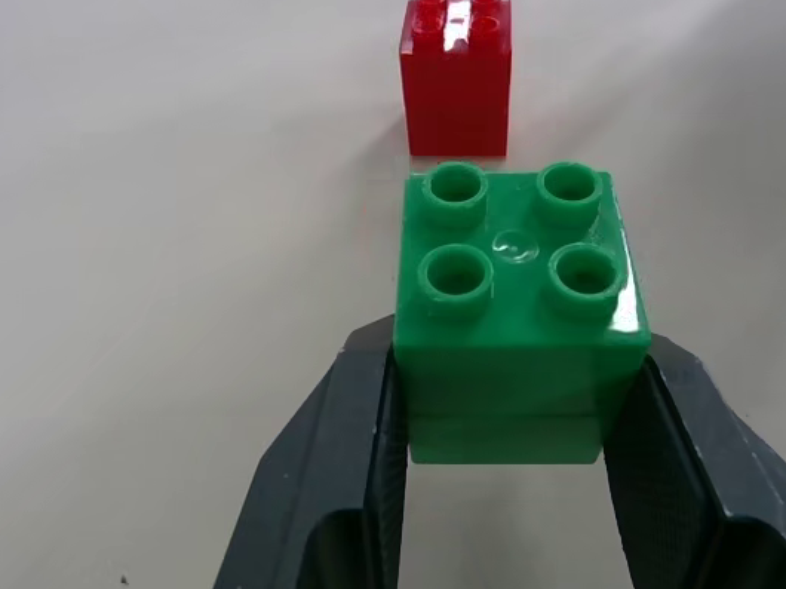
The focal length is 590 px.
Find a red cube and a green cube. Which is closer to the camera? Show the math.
Red cube: pixel (456, 39), depth ~ 17.1 cm
Green cube: pixel (522, 339), depth ~ 7.1 cm
Compare the depths: 7.1 < 17.1
Closer: green cube
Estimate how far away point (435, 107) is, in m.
0.180
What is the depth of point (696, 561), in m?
0.061
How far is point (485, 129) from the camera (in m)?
0.184
